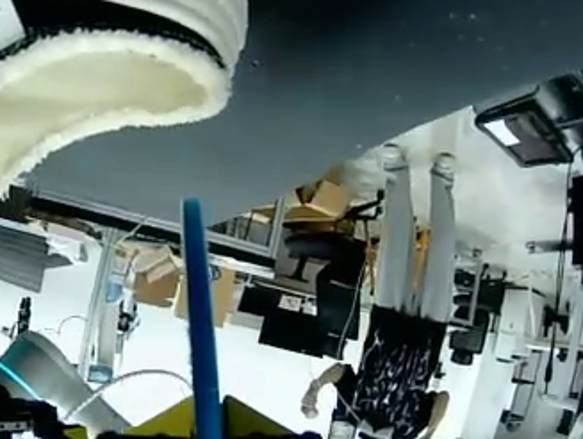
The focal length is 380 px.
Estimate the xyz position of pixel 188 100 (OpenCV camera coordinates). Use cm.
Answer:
(-3.9, -4.8, 14.1)

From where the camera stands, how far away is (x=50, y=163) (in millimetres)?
431

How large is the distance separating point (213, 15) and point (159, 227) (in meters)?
1.296

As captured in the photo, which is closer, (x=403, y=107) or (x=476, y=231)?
(x=403, y=107)

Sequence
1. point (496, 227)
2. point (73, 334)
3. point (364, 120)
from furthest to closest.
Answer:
point (73, 334), point (496, 227), point (364, 120)

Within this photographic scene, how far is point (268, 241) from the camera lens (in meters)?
1.472

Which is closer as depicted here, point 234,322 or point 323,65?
point 323,65

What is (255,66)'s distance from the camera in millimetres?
186

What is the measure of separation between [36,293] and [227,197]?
323.4 centimetres

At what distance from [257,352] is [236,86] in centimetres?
342.8

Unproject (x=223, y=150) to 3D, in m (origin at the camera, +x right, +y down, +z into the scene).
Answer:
(-0.056, -0.059, 0.312)

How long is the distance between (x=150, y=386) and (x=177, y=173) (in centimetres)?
318.8

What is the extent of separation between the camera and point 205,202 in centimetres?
50.8

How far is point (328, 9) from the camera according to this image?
13.6 cm

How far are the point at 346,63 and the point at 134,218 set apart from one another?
1.257m

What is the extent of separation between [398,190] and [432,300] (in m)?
0.554

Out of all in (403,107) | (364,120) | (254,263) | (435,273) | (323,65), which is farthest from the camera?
(435,273)

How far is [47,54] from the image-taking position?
8.9 centimetres

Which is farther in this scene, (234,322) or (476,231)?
(234,322)

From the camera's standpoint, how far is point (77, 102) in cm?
14.5

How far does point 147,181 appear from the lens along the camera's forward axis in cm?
44.5

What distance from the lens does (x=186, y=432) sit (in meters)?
0.080

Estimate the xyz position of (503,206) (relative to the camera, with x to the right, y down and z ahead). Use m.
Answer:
(1.385, -0.115, 2.145)
